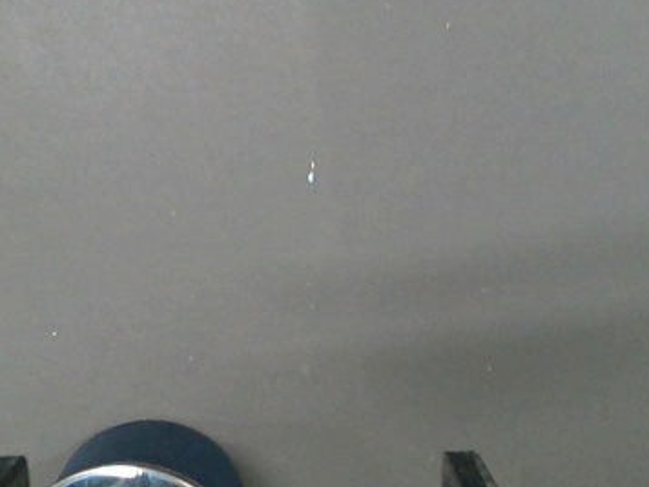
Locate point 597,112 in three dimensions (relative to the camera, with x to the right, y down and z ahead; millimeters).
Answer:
(205, -99, 542)

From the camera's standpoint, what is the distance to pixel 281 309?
1.835ft

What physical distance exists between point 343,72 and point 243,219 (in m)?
0.135

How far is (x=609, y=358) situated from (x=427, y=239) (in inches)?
7.07

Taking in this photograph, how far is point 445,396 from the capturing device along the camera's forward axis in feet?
1.907

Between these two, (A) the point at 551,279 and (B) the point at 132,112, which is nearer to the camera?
(B) the point at 132,112

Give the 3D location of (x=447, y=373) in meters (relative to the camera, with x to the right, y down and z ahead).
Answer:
(0.098, 0.104, 0.577)

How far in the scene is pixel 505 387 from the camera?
1.911ft

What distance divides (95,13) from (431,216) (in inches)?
11.57

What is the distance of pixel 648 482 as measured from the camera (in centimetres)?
60.6

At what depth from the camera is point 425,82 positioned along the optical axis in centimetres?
53.0

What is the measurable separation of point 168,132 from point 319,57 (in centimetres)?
12.6

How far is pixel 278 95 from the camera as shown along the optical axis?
1.726ft

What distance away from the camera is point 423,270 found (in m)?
0.560

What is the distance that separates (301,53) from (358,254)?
0.158m

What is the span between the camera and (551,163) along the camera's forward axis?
548 millimetres

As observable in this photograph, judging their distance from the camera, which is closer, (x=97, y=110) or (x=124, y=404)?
(x=97, y=110)

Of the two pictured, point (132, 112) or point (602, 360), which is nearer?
point (132, 112)

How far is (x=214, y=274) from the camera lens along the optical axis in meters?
0.551

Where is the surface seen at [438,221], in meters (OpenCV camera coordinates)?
(0.087, -0.017, 0.552)

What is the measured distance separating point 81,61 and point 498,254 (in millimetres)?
351
